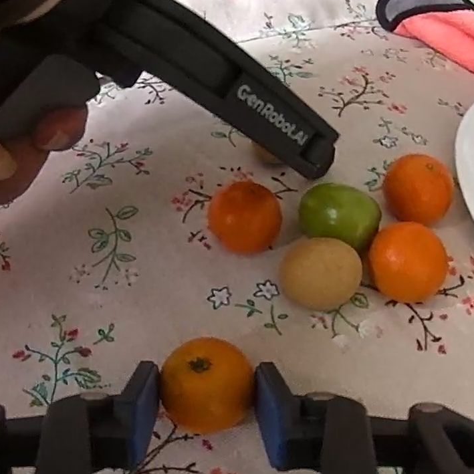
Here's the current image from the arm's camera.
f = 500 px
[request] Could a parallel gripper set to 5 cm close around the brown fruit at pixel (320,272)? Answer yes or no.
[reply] yes
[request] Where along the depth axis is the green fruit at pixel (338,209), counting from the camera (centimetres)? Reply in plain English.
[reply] The range from the camera to the green fruit at pixel (338,209) is 18.9 cm.
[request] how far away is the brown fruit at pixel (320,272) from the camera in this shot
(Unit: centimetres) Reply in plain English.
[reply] The brown fruit at pixel (320,272) lies at roughly 17.5 cm from the camera.
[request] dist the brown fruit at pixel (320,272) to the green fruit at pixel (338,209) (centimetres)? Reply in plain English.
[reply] The Euclidean distance from the brown fruit at pixel (320,272) to the green fruit at pixel (338,209) measures 3.0 cm.
